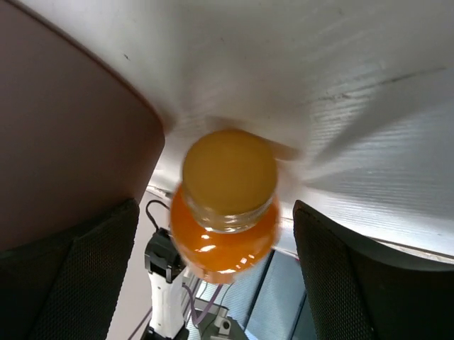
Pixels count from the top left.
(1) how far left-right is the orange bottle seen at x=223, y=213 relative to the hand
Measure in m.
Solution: Right 0.005 m.
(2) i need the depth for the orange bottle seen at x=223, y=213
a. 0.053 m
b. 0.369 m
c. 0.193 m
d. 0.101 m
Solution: d
